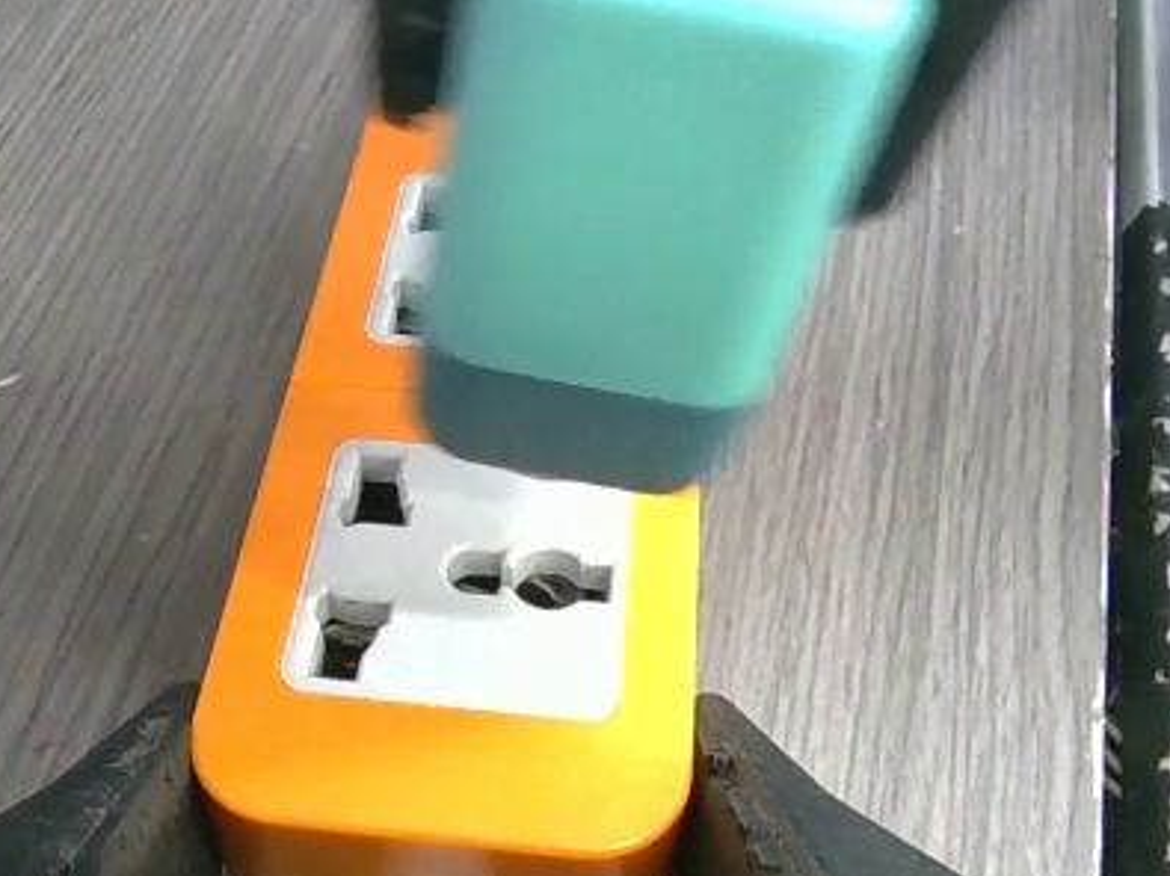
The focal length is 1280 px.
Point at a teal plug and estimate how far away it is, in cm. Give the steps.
Position in the image: (691, 34)
Endpoints: (447, 136), (856, 184)
Apparent size = sqrt((856 - 447)^2 + (184 - 136)^2) = 412 px
True size: about 2.5 cm
Distance from the camera = focal length * true size / apparent size = 1280 * 2.5 / 412 = 7.8 cm
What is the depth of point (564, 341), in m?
0.090
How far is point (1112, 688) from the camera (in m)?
0.199
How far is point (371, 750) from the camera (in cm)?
12.1
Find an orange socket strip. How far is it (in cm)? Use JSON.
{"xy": [490, 815], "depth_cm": 11.7}
